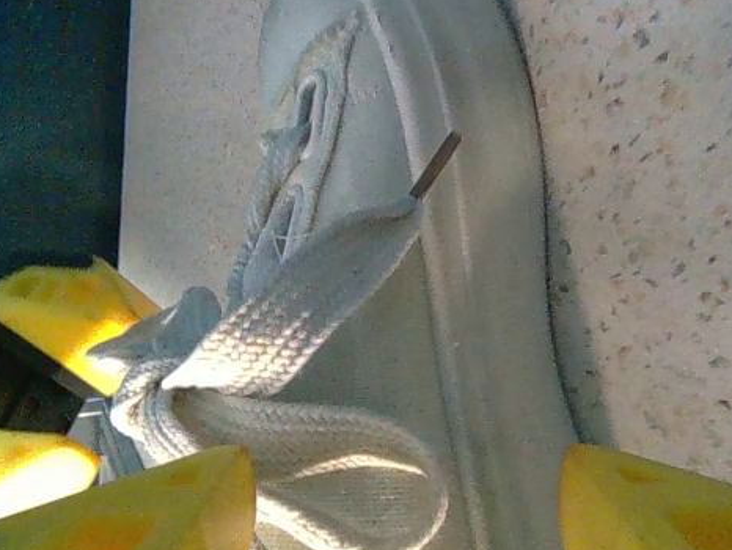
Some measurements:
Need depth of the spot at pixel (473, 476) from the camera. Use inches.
5.0 inches
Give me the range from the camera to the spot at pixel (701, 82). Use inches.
4.8 inches
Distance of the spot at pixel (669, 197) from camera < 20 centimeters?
Yes
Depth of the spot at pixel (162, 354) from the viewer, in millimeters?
146 millimeters
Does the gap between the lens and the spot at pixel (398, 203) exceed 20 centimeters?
No
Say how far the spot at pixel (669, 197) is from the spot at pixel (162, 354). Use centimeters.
12.0 centimeters
